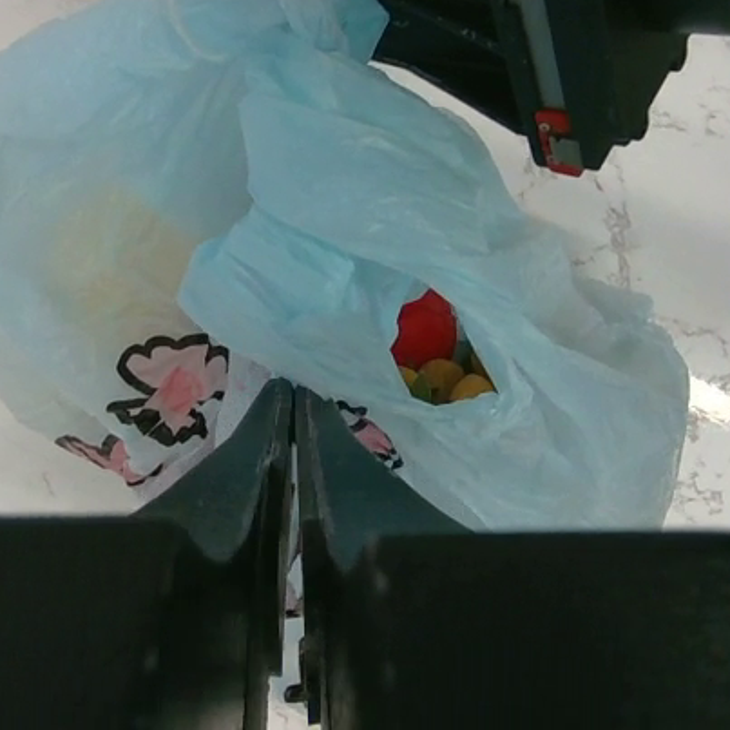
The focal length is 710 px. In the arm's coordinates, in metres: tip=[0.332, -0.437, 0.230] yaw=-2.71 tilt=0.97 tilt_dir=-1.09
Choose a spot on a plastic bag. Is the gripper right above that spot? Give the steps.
Plastic bag: at (384, 203)
Spot straight below the gripper: (323, 370)
Gap right in the picture ≈ 0.020 m
Gap up in the picture ≈ 0.039 m
Picture right, in the arm's axes = (cos(yaw), sin(yaw)) = (cos(-2.71), sin(-2.71)) = (-0.908, -0.418)
Picture up, in the arm's axes = (-sin(yaw), cos(yaw)) = (0.418, -0.908)
Move = gap right × picture right + gap up × picture up = 0.020 × (-0.908, -0.418) + 0.039 × (0.418, -0.908) = (-0.002, -0.044) m
New position = tip + move = (0.332, -0.437) + (-0.002, -0.044) = (0.330, -0.481) m
Length of the move = √((-0.002)² + (-0.044)²) = 0.044 m
Lined up (within 0.02 m)? 0.044 ≥ 0.02, so no
